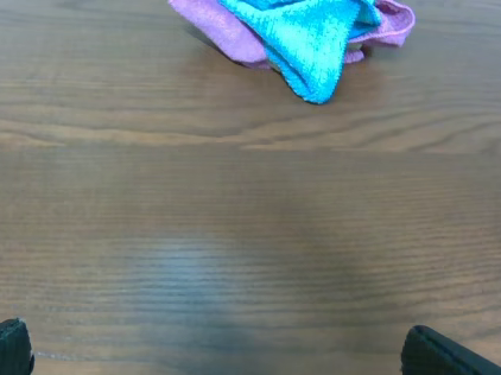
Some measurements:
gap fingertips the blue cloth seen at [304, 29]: 31.3 cm
